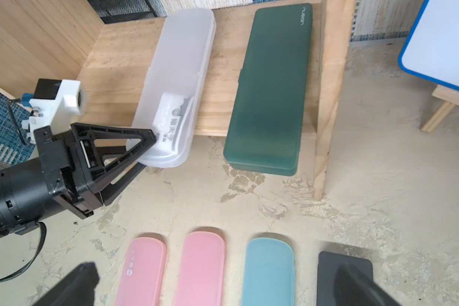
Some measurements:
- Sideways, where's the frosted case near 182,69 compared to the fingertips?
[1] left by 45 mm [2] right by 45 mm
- 1
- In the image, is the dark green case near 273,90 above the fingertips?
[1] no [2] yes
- 2
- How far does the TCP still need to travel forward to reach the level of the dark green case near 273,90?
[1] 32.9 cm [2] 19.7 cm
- 2
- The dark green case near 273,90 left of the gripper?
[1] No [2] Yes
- 1
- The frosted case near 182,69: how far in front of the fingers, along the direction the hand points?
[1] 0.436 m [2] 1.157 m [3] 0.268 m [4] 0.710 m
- 3
